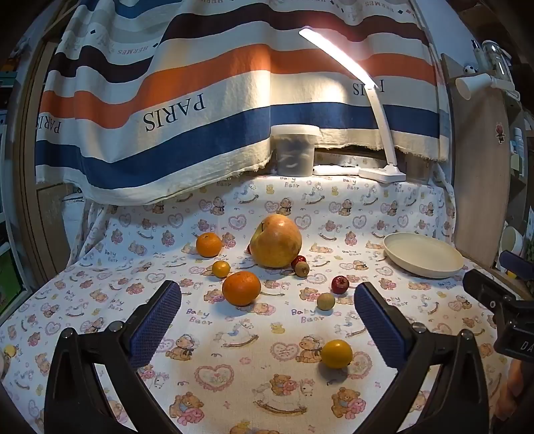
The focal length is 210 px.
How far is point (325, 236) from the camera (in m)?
0.429
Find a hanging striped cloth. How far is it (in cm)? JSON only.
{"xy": [200, 100], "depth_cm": 31.6}
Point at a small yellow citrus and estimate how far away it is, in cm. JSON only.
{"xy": [221, 269], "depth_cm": 30.6}
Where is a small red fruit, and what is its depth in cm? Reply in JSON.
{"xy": [339, 284], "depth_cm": 26.3}
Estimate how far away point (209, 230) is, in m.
0.411
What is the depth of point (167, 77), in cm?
27.9
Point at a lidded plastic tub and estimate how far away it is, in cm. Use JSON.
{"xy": [294, 150], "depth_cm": 39.3}
